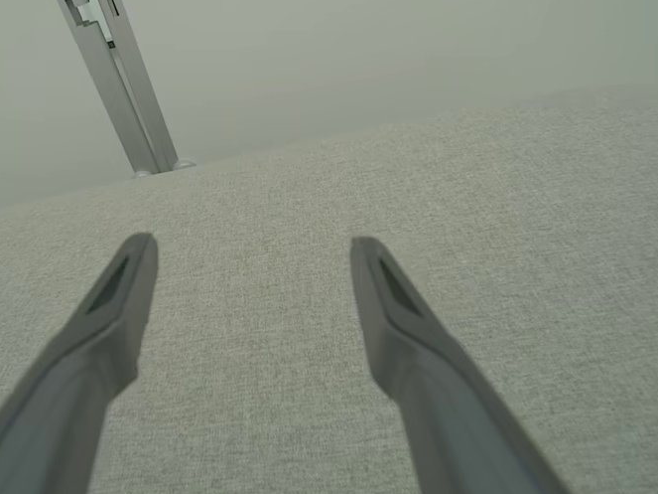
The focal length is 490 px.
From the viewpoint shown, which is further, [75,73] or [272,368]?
[75,73]

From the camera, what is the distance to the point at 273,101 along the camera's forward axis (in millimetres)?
694

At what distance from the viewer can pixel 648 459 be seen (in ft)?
0.641

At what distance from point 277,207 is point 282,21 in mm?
398

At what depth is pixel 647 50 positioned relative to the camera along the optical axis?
2.399 feet

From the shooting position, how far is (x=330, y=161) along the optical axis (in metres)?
0.389

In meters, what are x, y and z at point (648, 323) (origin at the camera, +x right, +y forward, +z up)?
(0.135, 0.239, -0.032)

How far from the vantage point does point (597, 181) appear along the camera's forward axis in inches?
12.65

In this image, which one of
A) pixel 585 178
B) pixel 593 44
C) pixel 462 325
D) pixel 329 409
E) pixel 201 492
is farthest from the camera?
pixel 593 44

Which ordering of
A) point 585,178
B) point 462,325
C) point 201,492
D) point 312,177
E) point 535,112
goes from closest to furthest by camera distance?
1. point 201,492
2. point 462,325
3. point 585,178
4. point 312,177
5. point 535,112

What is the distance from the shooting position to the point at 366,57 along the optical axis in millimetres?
677

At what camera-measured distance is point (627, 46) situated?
0.724 meters

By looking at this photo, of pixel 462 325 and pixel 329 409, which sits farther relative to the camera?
pixel 462 325

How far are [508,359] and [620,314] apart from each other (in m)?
0.056

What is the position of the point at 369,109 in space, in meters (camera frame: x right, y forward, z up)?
(0.059, 0.723, 0.199)

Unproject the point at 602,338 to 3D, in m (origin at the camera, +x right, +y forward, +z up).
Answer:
(0.115, 0.234, -0.038)

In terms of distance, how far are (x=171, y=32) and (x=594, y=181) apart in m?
0.529

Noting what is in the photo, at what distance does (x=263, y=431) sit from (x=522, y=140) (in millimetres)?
279

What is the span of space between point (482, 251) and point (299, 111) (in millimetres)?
488

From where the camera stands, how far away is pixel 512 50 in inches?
27.65

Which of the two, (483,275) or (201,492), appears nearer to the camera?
(201,492)

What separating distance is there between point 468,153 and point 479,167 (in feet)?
0.069

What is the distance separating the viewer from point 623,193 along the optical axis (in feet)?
1.015
